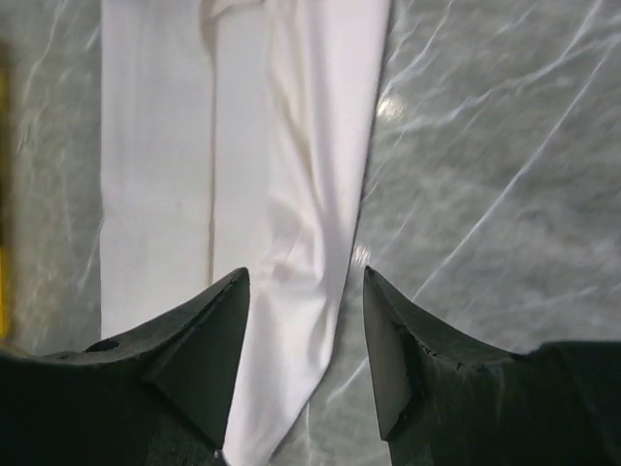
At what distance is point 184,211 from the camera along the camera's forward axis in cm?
34.6

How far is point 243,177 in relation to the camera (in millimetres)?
319

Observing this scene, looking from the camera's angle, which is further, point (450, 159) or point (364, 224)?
point (364, 224)

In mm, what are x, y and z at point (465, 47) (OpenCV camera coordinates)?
(96, -120, 247)

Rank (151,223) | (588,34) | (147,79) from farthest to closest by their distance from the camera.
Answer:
(151,223) → (147,79) → (588,34)

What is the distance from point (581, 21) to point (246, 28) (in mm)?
226

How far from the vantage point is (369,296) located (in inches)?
5.18

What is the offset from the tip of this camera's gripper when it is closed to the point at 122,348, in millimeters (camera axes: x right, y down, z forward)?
(-33, 4, -75)

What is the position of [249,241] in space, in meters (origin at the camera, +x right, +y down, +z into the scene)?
(-0.059, 0.009, 0.328)

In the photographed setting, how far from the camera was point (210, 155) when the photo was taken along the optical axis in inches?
12.83

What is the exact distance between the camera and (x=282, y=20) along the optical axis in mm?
284

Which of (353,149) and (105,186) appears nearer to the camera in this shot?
(353,149)

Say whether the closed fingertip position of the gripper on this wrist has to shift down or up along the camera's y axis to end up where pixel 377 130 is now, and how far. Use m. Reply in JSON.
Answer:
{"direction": "up", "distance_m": 0.091}

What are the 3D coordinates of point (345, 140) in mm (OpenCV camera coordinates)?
(20, -67, 283)

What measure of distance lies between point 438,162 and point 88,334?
41.1 centimetres

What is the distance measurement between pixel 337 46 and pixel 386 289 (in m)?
0.217

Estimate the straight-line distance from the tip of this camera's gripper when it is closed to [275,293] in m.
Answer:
0.184

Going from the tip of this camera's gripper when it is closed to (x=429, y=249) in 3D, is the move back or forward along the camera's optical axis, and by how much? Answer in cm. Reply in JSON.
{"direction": "forward", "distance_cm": 13.1}

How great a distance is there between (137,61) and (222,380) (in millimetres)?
324

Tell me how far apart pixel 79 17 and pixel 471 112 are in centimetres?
35.4

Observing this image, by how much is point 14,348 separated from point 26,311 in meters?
0.066

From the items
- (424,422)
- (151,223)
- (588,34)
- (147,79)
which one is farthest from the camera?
(151,223)

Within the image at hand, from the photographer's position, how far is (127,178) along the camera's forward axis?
362mm

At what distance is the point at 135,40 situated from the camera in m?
0.330

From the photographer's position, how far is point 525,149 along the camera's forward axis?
0.809 feet

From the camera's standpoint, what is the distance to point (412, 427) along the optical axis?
0.229 ft

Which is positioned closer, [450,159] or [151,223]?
[450,159]
